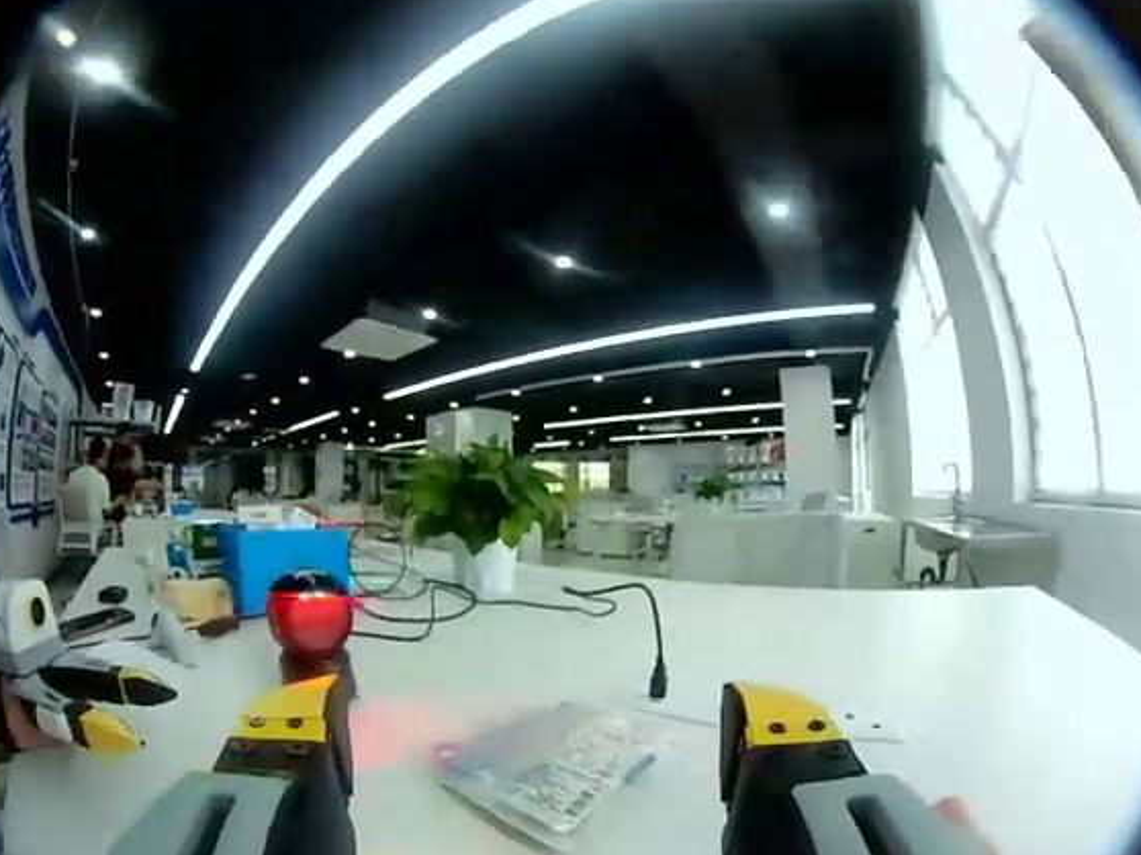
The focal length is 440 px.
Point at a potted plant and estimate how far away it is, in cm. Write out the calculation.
Pixel: (475, 504)
Edge pixels: (412, 469), (521, 538)
Size in pixels = √((521 - 412)² + (538 - 469)²) = 129 px
Actual size ≈ 25.7 cm
Distance from the camera = focal length × actual size / size in pixels = 440 × 25.7 / 129 = 87.7 cm
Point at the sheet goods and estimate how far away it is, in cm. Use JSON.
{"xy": [544, 755], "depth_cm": 28.9}
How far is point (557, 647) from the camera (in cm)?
56.6
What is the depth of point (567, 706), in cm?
38.7
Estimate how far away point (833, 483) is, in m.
4.42
